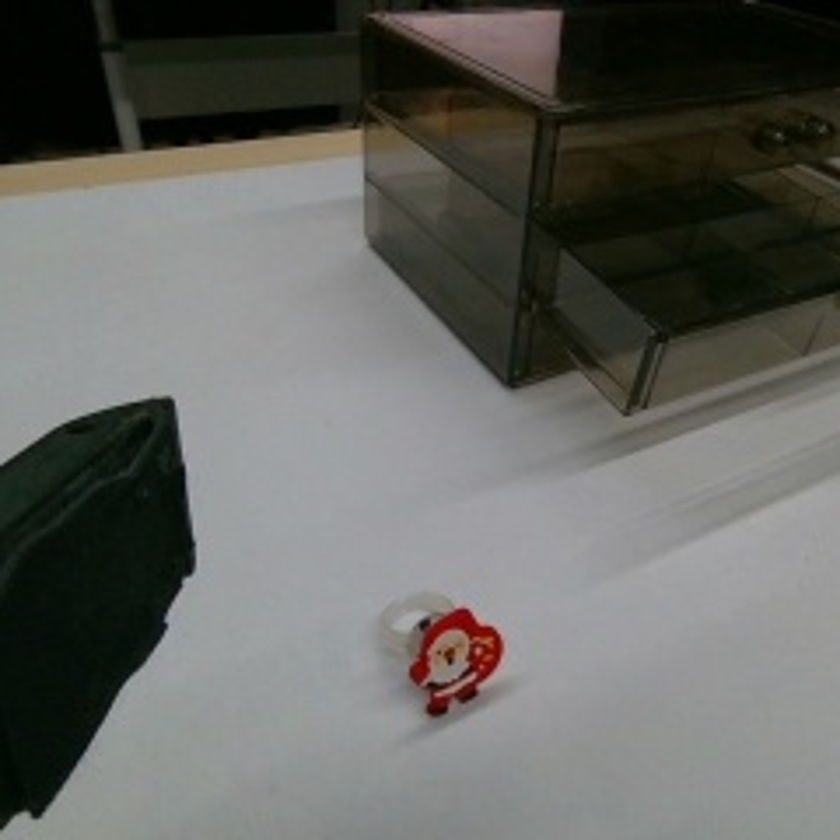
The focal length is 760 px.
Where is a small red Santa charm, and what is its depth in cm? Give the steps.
Location: (460, 656)
Opposite edges: (411, 677), (499, 634)
Span in pixels = sqrt((499 - 411)^2 + (677 - 634)^2) = 98 px
True span ≈ 2.4 cm
Distance = focal length * true span / span in pixels = 760 * 2.4 / 98 = 18.6 cm
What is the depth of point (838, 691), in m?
0.200
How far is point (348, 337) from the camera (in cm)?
30.9
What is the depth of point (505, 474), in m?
0.255
